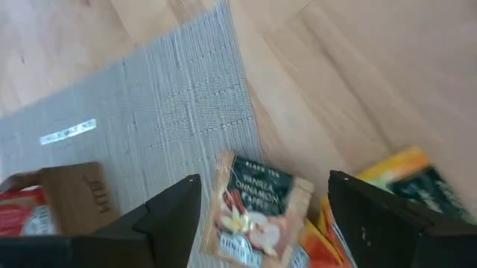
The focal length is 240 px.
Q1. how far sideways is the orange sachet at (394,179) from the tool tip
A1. 7.1 cm to the right.

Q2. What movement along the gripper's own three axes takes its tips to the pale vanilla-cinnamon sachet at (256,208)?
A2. 0.0 cm to the left / 3.8 cm down / 3.0 cm forward.

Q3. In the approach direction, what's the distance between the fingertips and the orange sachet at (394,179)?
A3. 1.5 cm.

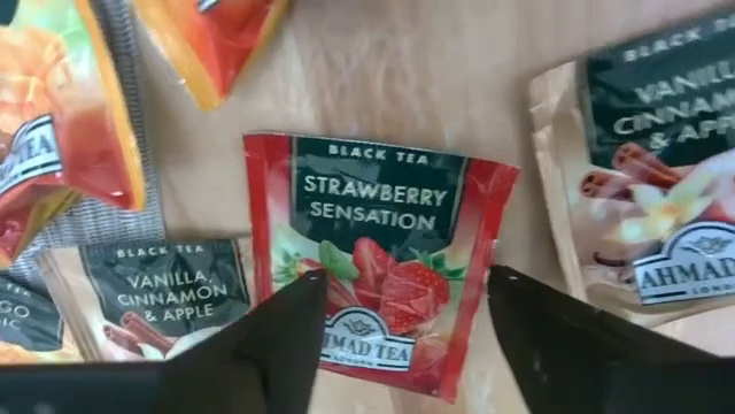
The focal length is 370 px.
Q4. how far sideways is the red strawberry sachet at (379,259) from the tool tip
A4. 0.8 cm to the left.

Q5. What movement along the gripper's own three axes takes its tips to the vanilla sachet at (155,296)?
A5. 6.9 cm to the left / 0.1 cm down / 1.0 cm back.

